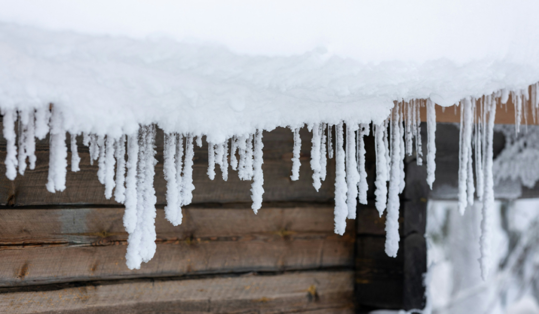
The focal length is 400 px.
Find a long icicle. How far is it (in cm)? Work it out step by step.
Location: (487, 192)
Edge pixels: (484, 279), (492, 97)
Apparent span = √((492 - 484)² + (279 - 97)²) = 182 px
Real span ≈ 50.0 cm
Depth = focal length · real span / apparent span = 400 · 50.0 / 182 = 109.9 cm
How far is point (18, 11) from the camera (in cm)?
64.4
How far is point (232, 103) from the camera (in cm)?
76.4
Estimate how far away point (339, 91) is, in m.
0.797
